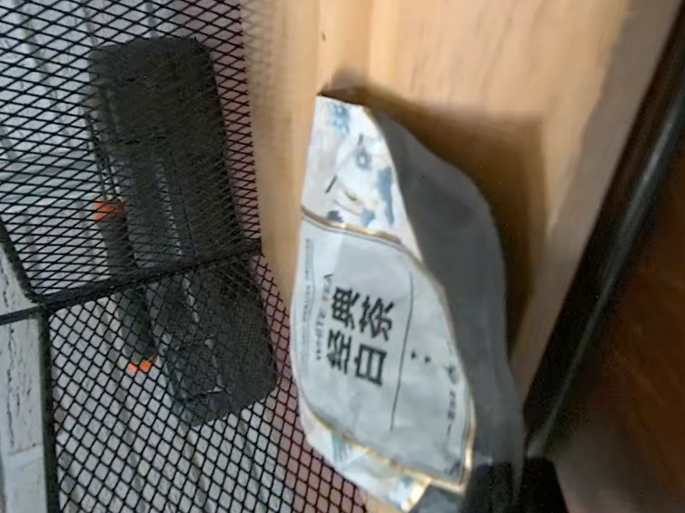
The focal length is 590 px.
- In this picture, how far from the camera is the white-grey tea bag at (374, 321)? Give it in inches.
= 4.2
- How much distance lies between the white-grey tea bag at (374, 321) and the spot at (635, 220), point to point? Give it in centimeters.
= 5.0
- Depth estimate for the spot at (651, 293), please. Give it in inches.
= 2.7
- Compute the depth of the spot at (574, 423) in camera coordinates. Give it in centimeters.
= 9.5
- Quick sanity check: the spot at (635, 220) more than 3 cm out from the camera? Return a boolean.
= true
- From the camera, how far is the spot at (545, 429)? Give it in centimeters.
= 10.1
